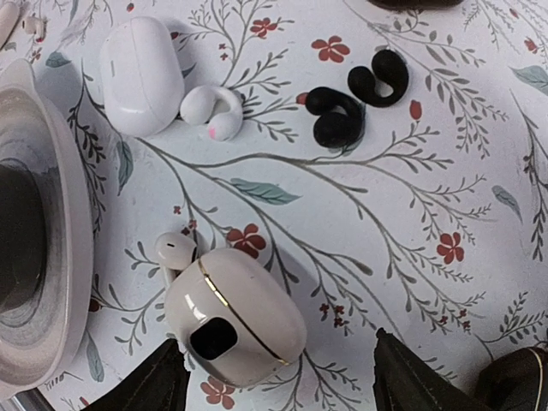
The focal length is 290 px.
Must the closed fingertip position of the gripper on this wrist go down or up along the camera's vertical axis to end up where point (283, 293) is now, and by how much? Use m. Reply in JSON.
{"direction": "up", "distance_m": 0.020}

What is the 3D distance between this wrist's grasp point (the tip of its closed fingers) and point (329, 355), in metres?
0.03

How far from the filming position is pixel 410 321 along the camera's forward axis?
0.355 ft

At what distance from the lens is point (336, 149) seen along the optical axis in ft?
0.39

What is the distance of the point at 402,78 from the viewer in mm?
108

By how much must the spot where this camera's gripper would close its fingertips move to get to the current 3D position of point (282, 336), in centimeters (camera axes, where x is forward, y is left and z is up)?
(0.0, -0.1, 0.6)

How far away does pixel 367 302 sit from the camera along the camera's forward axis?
11.1cm

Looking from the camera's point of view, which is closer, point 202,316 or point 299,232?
point 202,316

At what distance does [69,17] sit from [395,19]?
0.719 ft

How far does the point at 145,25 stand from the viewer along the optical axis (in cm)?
11.1

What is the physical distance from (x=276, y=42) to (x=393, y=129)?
0.07 meters

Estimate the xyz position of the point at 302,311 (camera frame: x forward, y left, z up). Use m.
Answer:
(0.114, -0.011, -0.044)

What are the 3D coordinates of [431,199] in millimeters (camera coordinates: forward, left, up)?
(112, -66, 2)

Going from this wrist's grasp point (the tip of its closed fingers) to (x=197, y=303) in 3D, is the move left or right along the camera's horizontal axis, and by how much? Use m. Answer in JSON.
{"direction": "left", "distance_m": 0.029}

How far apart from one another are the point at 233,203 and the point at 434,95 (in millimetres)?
104

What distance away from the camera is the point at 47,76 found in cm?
14.4

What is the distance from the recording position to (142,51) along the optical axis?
0.11 m

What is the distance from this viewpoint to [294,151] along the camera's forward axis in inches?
4.72

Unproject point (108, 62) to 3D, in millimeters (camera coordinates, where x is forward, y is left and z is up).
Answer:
(110, 77, 65)

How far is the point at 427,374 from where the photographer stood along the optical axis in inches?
2.46

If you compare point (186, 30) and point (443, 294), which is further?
point (186, 30)

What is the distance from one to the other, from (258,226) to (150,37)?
99 millimetres

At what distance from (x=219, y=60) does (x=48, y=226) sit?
12.3 cm
